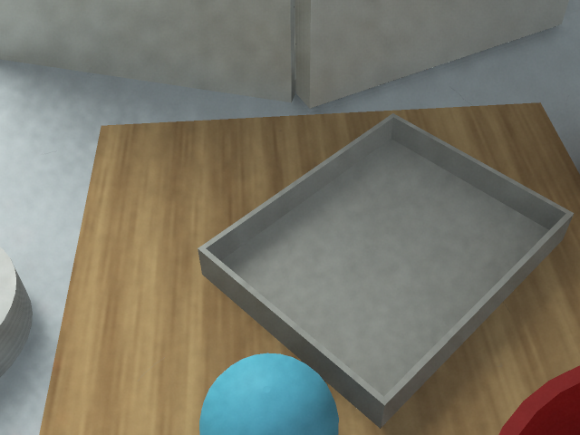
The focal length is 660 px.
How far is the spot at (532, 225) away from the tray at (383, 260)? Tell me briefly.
roughly 6 centimeters
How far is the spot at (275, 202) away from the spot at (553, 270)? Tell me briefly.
roughly 11 centimeters
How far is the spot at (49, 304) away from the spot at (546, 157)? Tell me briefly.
roughly 22 centimeters
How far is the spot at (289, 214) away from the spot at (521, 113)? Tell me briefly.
roughly 13 centimeters
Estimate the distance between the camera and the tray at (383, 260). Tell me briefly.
Around 25 centimeters.
